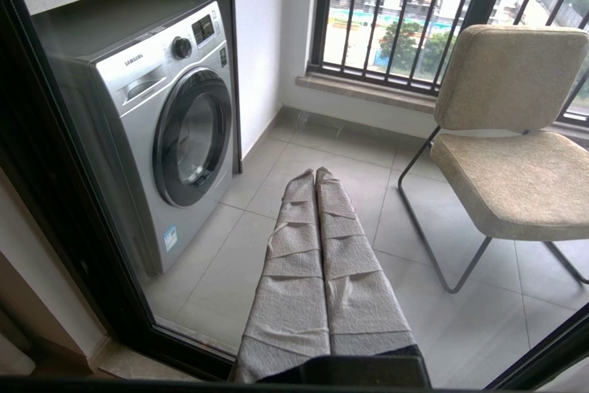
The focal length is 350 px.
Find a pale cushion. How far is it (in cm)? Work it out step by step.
Location: (515, 64)
Edge pixels: (444, 76), (573, 80)
Size in pixels = sqrt((573 - 444)^2 + (80 - 76)^2) = 129 px
Actual size ≈ 51.3 cm
Distance from the camera = focal length * actual size / size in pixels = 350 * 51.3 / 129 = 139.2 cm
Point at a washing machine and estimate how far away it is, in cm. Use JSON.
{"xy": [139, 56], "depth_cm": 87.2}
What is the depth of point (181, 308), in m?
1.236
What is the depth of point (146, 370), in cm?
105.3
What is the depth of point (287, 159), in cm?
185.7
